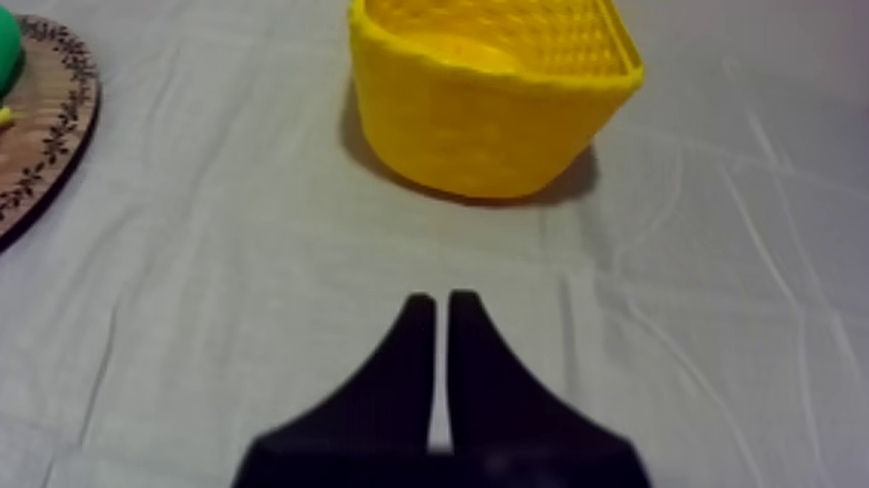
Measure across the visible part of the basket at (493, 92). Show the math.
Physical size ≈ 15.6 cm
Opposite edges: (350, 21), (615, 109)
Size in the image = sqrt((615 - 350)^2 + (109 - 21)^2) = 279 px
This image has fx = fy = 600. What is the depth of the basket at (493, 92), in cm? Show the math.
Depth = focal length * physical size / size in the image = 600 * 15.6 / 279 = 33.5 cm
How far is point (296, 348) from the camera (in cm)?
28.0
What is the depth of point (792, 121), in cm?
58.7
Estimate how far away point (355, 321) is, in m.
0.300
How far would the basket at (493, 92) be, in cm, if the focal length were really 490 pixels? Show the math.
Depth = focal length * physical size / size in the image = 490 * 15.6 / 279 = 27.4 cm
